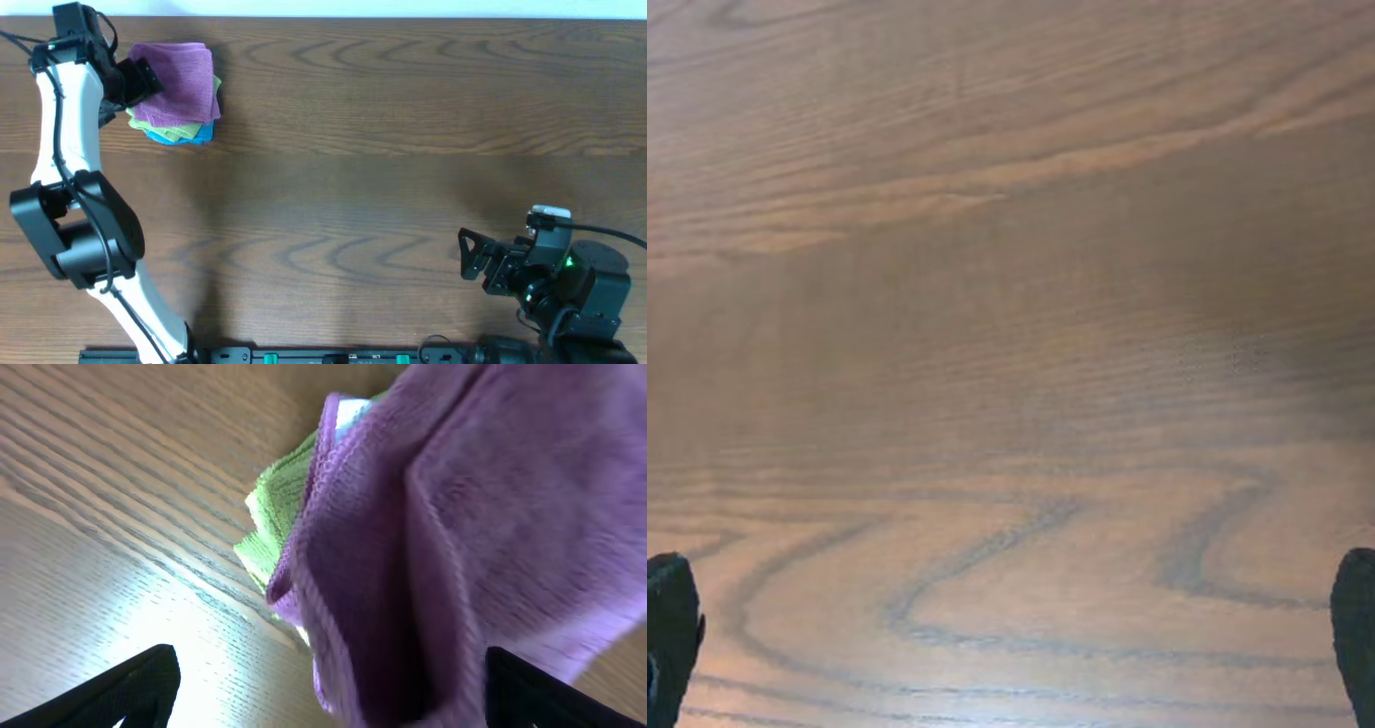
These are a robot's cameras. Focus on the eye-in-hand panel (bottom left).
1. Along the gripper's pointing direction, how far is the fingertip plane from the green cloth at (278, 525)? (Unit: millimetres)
80
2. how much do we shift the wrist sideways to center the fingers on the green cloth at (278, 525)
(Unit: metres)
left: 0.023
